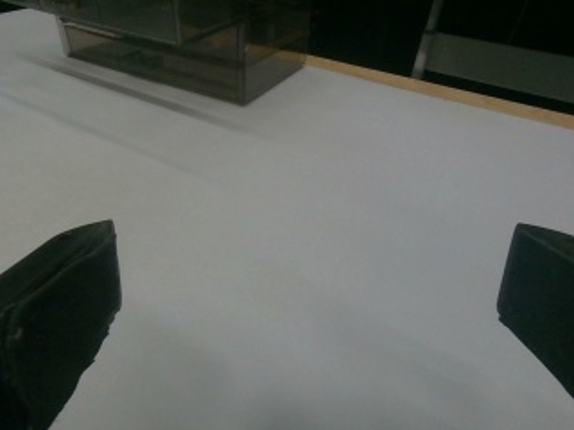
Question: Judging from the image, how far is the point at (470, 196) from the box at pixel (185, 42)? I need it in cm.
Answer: ~22.1cm

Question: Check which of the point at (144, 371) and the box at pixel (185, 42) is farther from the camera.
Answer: The box at pixel (185, 42)

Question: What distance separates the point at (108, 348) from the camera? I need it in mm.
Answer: ~163mm

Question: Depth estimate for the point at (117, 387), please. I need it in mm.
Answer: ~151mm

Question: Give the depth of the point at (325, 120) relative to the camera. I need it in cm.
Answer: ~33.8cm

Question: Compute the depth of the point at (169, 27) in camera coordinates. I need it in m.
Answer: ~0.255m

